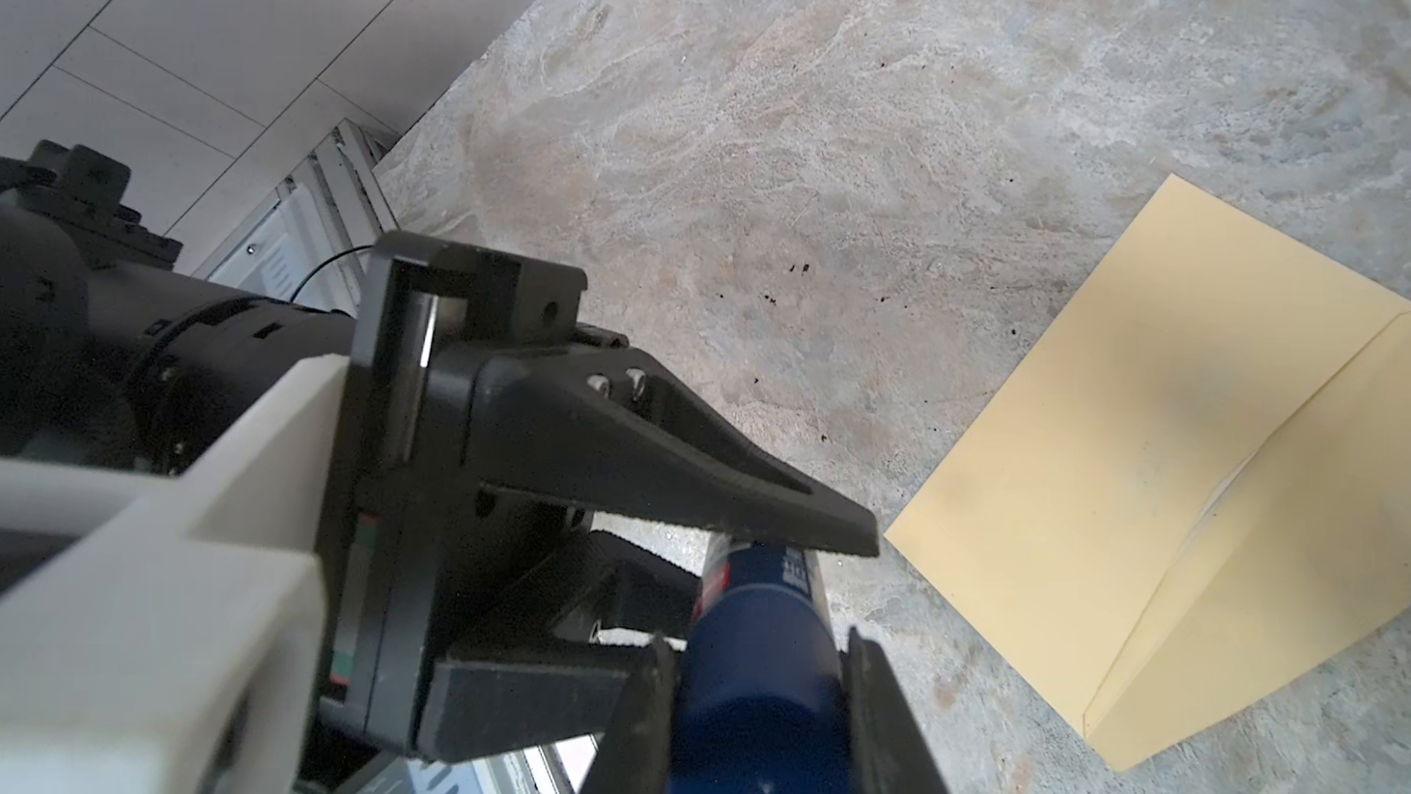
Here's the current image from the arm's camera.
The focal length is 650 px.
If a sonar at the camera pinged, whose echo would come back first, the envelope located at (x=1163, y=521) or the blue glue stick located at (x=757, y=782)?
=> The blue glue stick
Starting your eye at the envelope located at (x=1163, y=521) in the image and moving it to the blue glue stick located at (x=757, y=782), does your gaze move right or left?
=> Left
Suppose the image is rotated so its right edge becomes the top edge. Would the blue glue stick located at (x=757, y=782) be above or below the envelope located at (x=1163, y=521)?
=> Below
